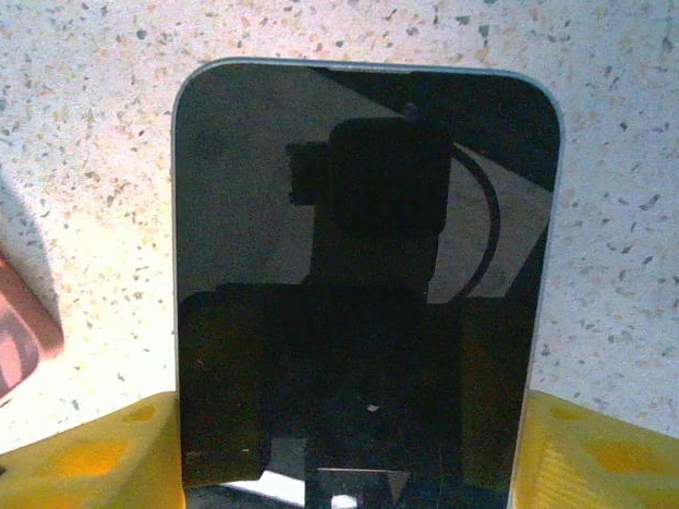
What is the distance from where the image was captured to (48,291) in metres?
0.166

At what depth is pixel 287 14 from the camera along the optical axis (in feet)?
0.429

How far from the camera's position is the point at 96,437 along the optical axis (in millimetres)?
73

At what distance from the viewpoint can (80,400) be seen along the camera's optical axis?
17.2cm

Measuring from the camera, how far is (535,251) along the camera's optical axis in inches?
3.02

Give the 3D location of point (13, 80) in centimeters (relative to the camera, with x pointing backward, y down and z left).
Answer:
(-15.4, -6.3, 11.7)

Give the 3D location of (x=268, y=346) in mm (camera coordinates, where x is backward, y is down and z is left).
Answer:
(-82, 18, 14)

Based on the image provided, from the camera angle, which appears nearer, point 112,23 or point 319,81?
point 319,81

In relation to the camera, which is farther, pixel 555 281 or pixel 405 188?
pixel 555 281

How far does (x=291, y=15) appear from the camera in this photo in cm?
13.0

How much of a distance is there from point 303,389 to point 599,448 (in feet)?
0.172

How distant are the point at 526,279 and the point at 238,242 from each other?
2.12 inches

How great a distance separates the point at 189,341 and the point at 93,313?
0.341 feet

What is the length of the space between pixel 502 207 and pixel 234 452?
71 millimetres

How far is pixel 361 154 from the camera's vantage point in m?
0.075

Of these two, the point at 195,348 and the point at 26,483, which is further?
the point at 195,348

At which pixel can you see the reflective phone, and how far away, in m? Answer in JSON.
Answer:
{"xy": [365, 267], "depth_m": 0.078}

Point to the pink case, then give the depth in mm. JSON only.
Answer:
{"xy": [19, 338], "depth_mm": 171}

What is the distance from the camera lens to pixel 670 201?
0.384ft
